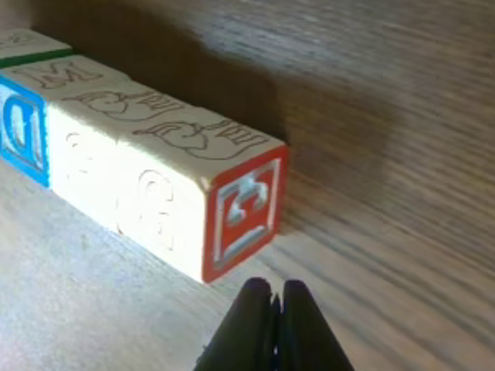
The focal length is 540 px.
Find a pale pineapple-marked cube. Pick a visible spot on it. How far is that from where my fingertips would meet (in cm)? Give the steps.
Where the fingertips would meet: pixel (271, 305), depth ≈ 9.5 cm
Pale pineapple-marked cube: pixel (33, 84), depth ≈ 15.4 cm
Ahead = object depth − fingertip depth = 15.4 − 9.5 = 5.9 cm
Right of the fingertips ≈ -6.8 cm
Down from the fingertips ≈ -4.2 cm
Straight-line distance = √(ahead² + right² + down²) = √(5.9² + (-6.8)² + (-4.2)²) = 9.9 cm
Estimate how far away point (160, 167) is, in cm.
12.2
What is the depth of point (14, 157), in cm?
16.5
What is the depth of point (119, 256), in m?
0.200
